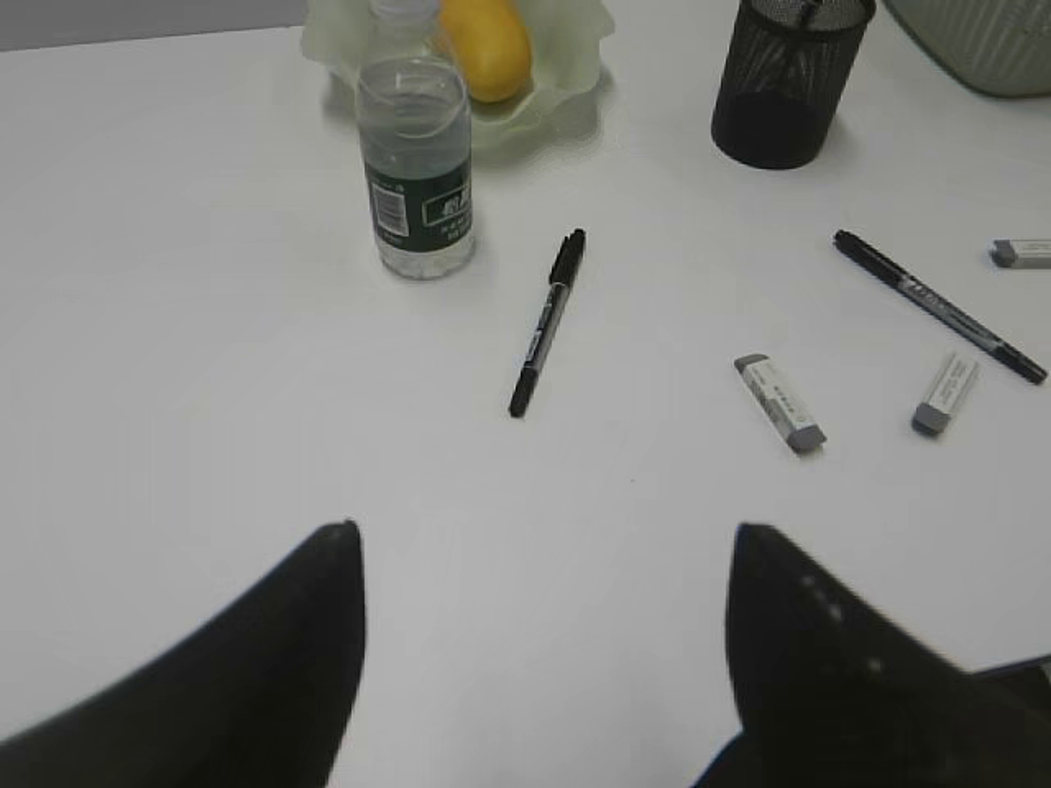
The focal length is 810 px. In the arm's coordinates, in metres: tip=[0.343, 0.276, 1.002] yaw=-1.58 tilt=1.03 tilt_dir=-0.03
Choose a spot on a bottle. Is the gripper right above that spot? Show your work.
Bottle: at (414, 107)
Where the gripper would land: below the image
Gap right in the image ≈ -0.054 m
Gap up in the image ≈ 0.291 m
Image right, in the arm's axes = (cos(yaw), sin(yaw)) = (cos(-1.58), sin(-1.58)) = (-0.009, -1.000)
Image up, in the arm's axes = (-sin(yaw), cos(yaw)) = (1.000, -0.009)
Move = gap right × image right + gap up × image up = -0.054 × (-0.009, -1.000) + 0.291 × (1.000, -0.009) = (0.291, 0.051) m
New position = tip + move = (0.343, 0.276) + (0.291, 0.051) = (0.634, 0.327) m
Distance to move = √(0.291² + 0.051²) = 0.295 m
Lined up (within 0.02 m)? 0.295 ≥ 0.02, so no
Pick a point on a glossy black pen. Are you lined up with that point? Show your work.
Glossy black pen: at (564, 271)
Where the gripper would land: below the image
Gap right in the image ≈ 0.026 m
Gap up in the image ≈ 0.285 m
Image right, in the arm's axes = (cos(yaw), sin(yaw)) = (cos(-1.58), sin(-1.58)) = (-0.009, -1.000)
Image up, in the arm's axes = (-sin(yaw), cos(yaw)) = (1.000, -0.009)
Move = gap right × image right + gap up × image up = 0.026 × (-0.009, -1.000) + 0.285 × (1.000, -0.009) = (0.285, -0.029) m
New position = tip + move = (0.343, 0.276) + (0.285, -0.029) = (0.628, 0.247) m
Distance to move = √(0.285² + (-0.029)²) = 0.286 m
Lined up (within 0.02 m)? 0.286 ≥ 0.02, so no
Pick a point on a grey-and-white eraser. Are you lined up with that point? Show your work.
Grey-and-white eraser: at (958, 373)
Where the gripper would land: below the image
Gap right in the image ≈ 0.235 m
Gap up in the image ≈ 0.216 m
Image right, in the arm's axes = (cos(yaw), sin(yaw)) = (cos(-1.58), sin(-1.58)) = (-0.009, -1.000)
Image up, in the arm's axes = (-sin(yaw), cos(yaw)) = (1.000, -0.009)
Move = gap right × image right + gap up × image up = 0.235 × (-0.009, -1.000) + 0.216 × (1.000, -0.009) = (0.214, -0.237) m
New position = tip + move = (0.343, 0.276) + (0.214, -0.237) = (0.557, 0.039) m
Distance to move = √(0.214² + (-0.237)²) = 0.319 m
Lined up (within 0.02 m)? 0.319 ≥ 0.02, so no
